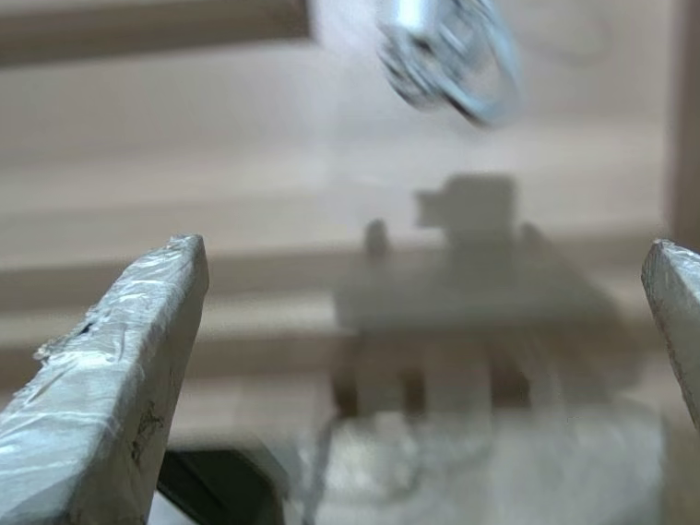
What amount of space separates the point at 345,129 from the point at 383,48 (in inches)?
2.28

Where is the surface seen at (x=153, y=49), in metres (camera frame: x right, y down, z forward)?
(-0.132, -0.143, 0.416)

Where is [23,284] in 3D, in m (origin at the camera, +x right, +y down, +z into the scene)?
(-0.240, 0.017, 0.451)

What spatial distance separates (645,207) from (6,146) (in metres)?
0.453

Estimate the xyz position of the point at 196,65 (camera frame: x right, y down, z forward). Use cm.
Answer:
(-10.3, -13.2, 41.5)

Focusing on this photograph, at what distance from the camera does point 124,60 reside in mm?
420

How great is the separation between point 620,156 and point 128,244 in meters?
0.354

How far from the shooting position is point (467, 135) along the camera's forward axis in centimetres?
40.4

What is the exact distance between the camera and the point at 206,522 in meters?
0.553

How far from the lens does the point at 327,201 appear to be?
1.402 feet

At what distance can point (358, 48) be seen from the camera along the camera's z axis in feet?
1.320

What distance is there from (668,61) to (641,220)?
0.338ft

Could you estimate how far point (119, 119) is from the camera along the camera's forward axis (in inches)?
16.94

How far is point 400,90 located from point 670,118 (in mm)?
178

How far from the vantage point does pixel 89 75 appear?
425 millimetres

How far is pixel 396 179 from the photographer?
41.8 centimetres

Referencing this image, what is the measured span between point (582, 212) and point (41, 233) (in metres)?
0.395

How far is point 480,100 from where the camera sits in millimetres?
397
